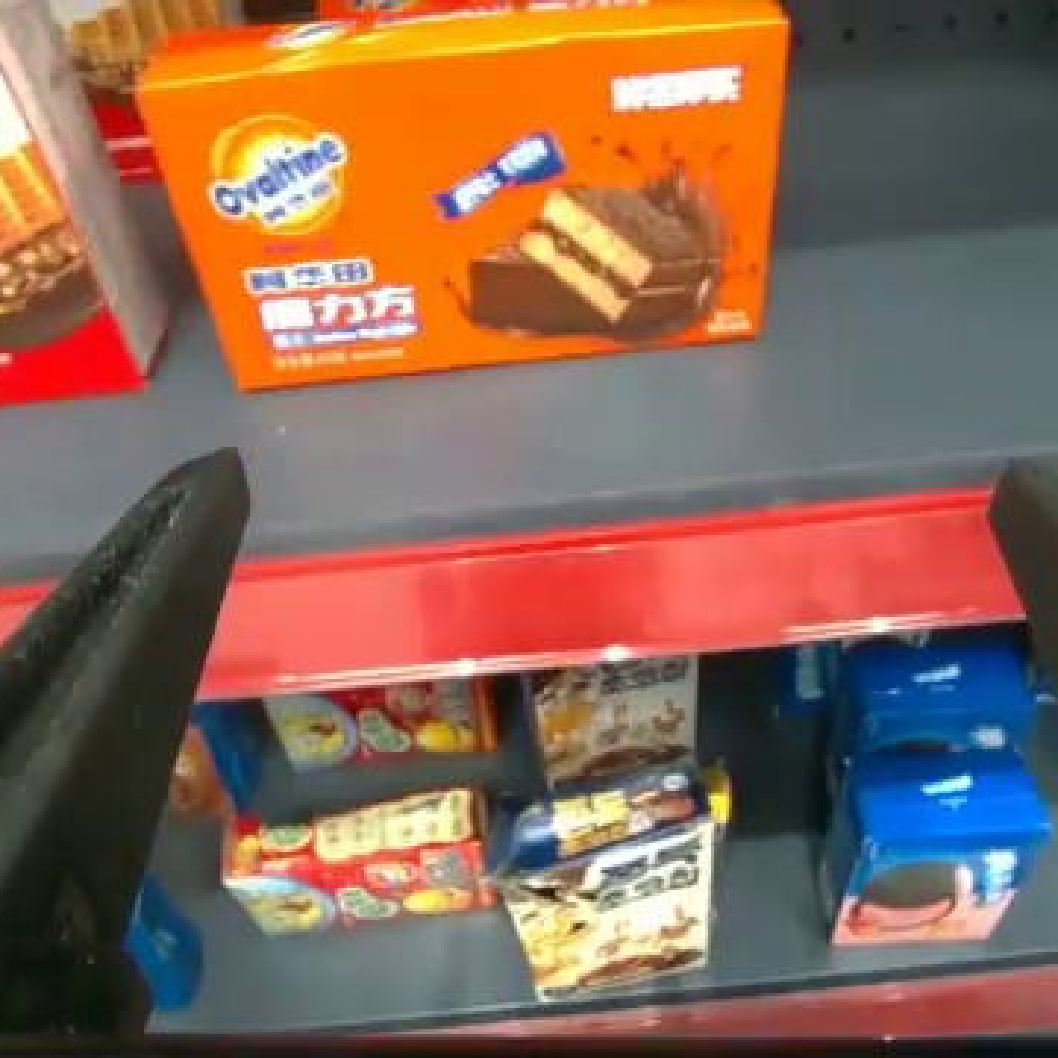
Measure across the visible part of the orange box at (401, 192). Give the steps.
True size ≈ 17.0 cm
Edge pixels: (177, 215), (774, 156)
Apparent size = √((774 − 177)² + (215 − 156)²) = 600 px
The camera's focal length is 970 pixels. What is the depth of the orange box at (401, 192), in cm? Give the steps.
Distance from the camera = focal length × true size / apparent size = 970 × 17.0 / 600 = 27.5 cm
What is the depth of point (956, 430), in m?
0.285
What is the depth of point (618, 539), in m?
0.268
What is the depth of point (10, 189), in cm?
27.3
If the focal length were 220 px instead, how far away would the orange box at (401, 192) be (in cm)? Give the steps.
Distance from the camera = focal length × true size / apparent size = 220 × 17.0 / 600 = 6.2 cm
